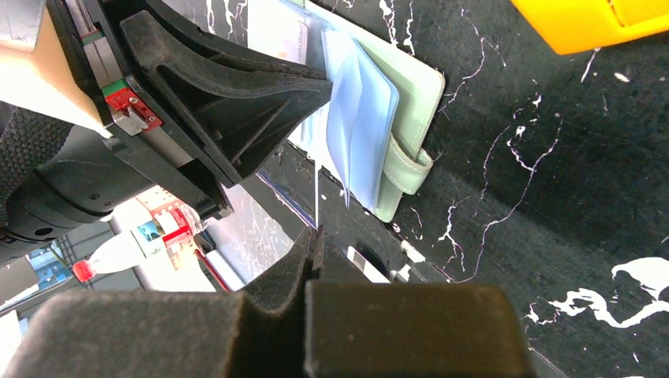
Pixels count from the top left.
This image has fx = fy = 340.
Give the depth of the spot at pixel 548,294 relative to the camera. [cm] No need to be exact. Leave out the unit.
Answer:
16
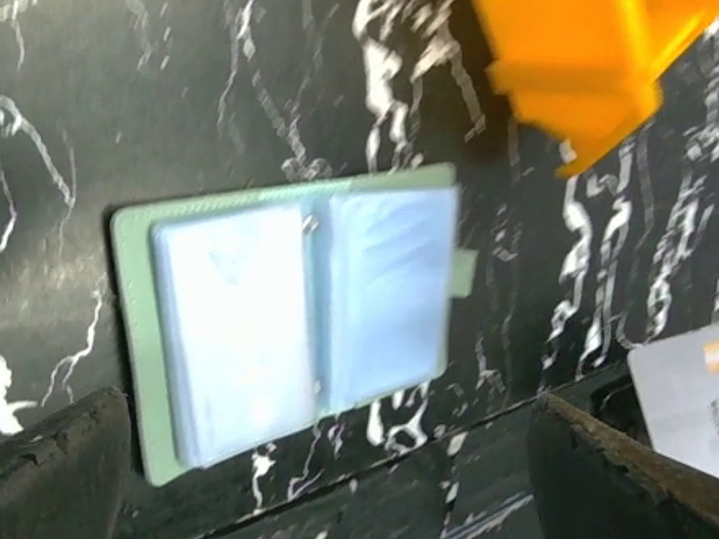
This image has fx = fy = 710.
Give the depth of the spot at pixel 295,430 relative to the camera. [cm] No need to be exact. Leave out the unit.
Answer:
29
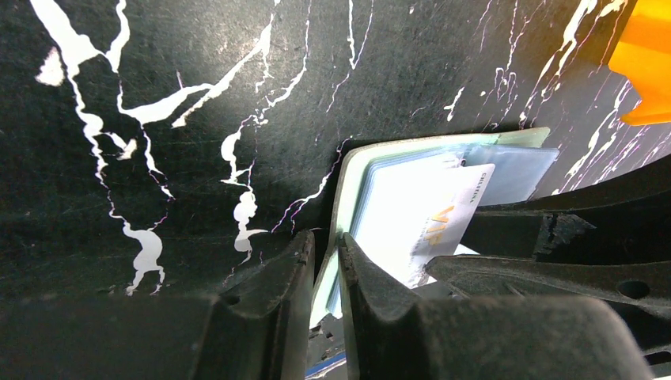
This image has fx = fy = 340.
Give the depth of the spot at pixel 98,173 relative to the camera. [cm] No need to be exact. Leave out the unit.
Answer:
9
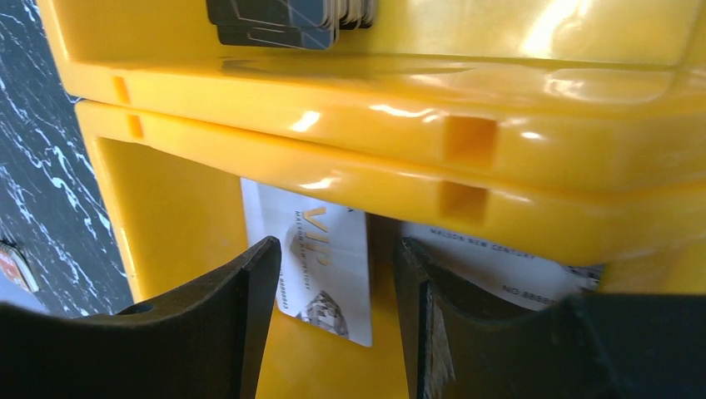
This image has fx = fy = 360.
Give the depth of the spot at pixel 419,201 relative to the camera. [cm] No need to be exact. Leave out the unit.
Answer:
6
